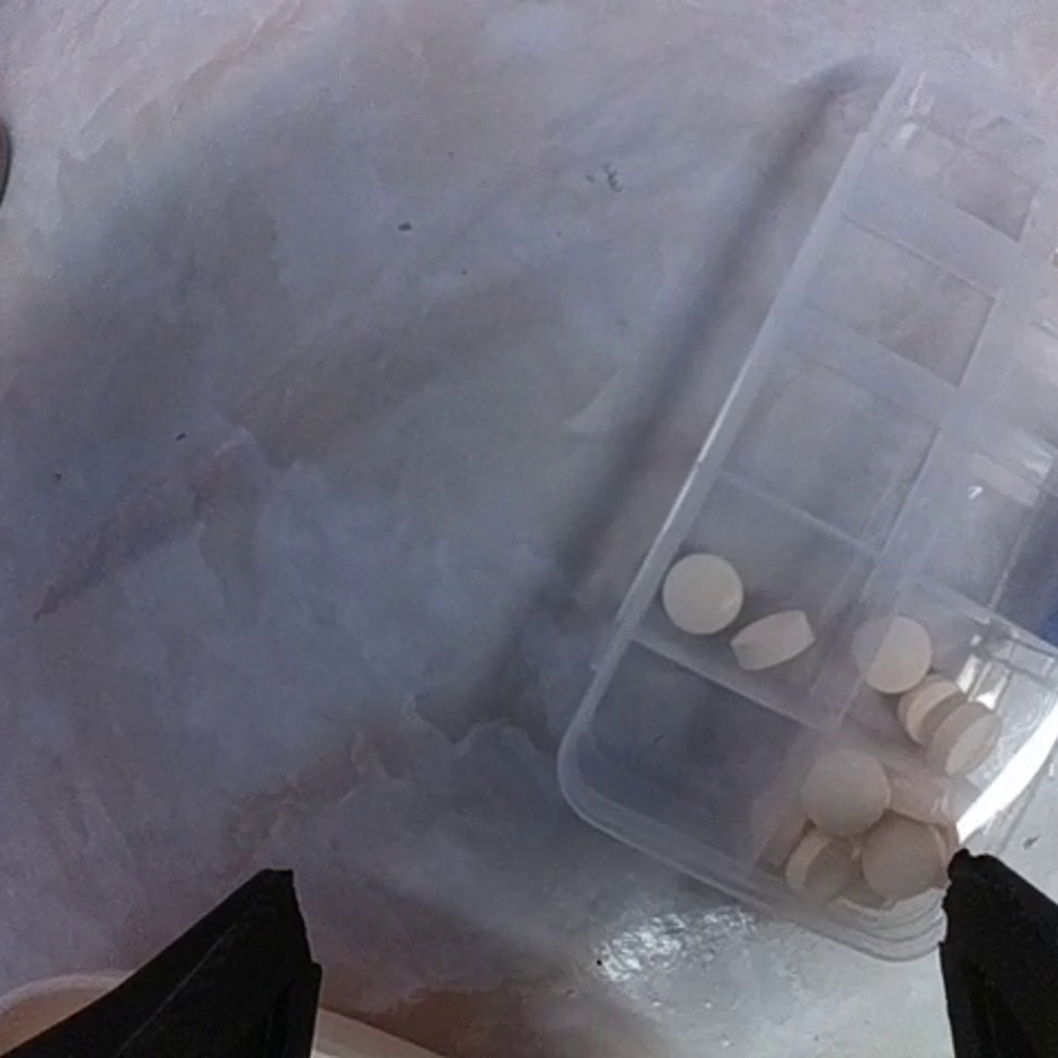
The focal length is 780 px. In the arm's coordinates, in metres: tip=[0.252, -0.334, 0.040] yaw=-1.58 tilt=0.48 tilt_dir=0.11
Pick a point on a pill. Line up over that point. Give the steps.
Pill: pixel (704, 594)
Where the gripper would land: (634, 837)
Error right in the picture ≈ 0.012 m
Error up in the picture ≈ 0.041 m
Picture right, in the arm's axes = (cos(yaw), sin(yaw)) = (cos(-1.58), sin(-1.58)) = (-0.009, -1.000)
Picture up, in the arm's axes = (-sin(yaw), cos(yaw)) = (1.000, -0.009)
Move = error right · picture right + error up · picture up = 0.012 · (-0.009, -1.000) + 0.041 · (1.000, -0.009) = (0.041, -0.012) m
Goal = tip + move = (0.252, -0.334) + (0.041, -0.012) = (0.293, -0.346) m
Length of the move = √(0.041² + (-0.012)²) = 0.043 m
Lined up already (within 0.02 m)? 0.043 ≥ 0.02, so no
